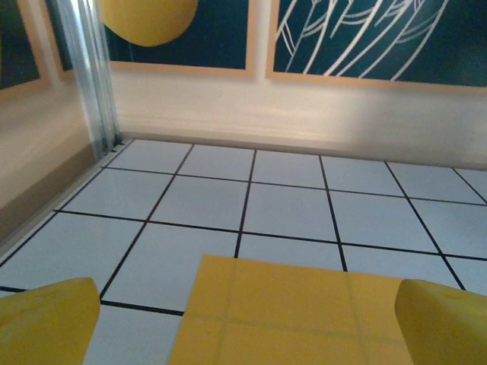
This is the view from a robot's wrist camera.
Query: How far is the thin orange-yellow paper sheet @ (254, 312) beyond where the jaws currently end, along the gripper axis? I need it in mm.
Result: 94 millimetres
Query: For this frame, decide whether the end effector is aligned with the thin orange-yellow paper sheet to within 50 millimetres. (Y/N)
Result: N
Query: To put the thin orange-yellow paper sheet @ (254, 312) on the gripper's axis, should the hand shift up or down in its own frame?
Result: down
